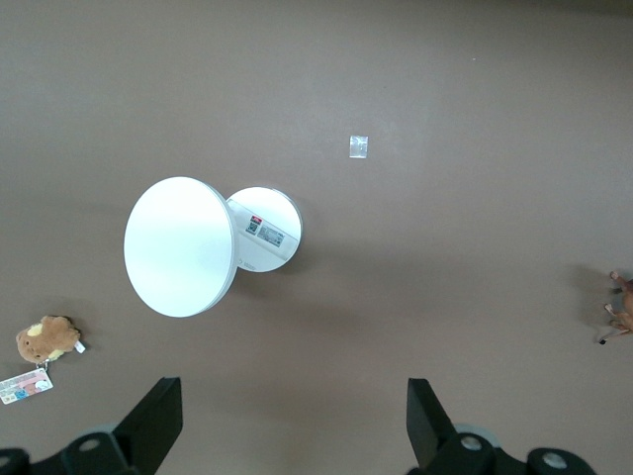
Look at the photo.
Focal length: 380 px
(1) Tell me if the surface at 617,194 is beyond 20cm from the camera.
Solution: Yes
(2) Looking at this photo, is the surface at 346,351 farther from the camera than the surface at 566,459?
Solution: Yes
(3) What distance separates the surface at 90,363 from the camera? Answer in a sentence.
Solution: From the viewpoint of this photo, the surface at 90,363 is 59.6cm away.
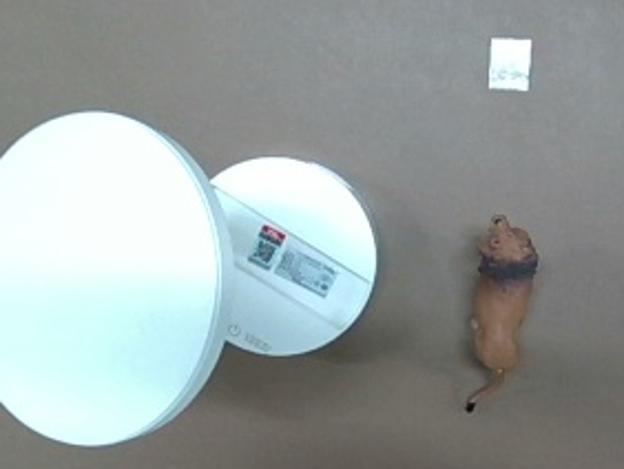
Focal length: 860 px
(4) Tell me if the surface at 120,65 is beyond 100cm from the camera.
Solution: No
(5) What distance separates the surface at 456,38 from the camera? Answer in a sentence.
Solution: From the viewpoint of this photo, the surface at 456,38 is 52.2cm away.
